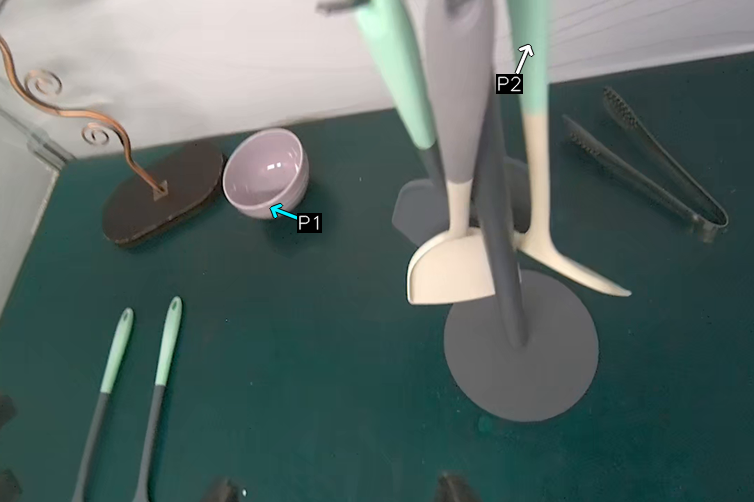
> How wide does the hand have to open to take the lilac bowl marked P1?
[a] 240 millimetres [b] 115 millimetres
[b]
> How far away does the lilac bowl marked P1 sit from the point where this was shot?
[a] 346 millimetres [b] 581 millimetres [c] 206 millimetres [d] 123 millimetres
[b]
